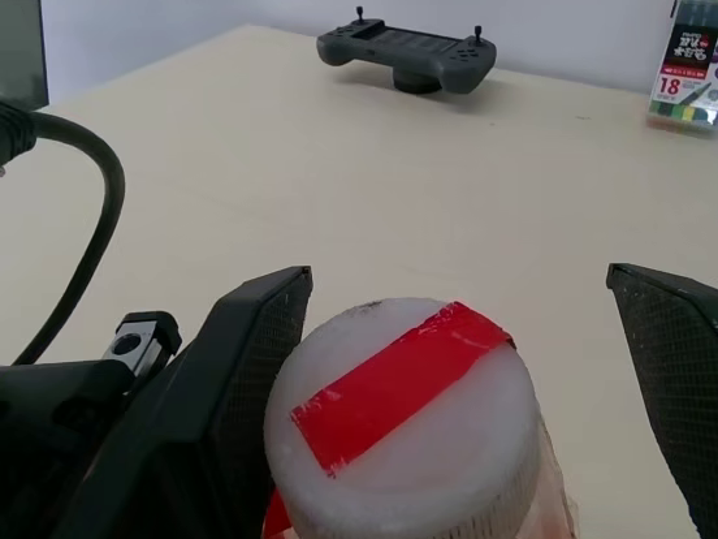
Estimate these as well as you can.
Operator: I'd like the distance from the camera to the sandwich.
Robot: I don't see any sandwich in this image.
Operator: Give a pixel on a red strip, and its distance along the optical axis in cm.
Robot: column 402, row 409, 7 centimetres
